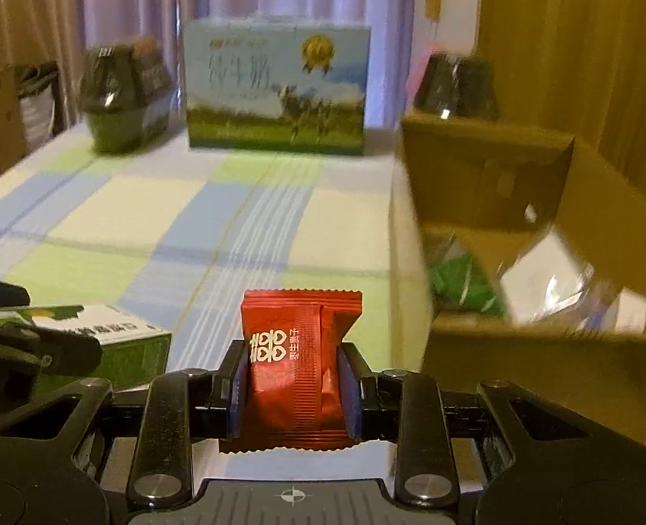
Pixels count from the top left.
Please give distance of the red candy packet at (297, 364) from point (485, 145). 41.0cm
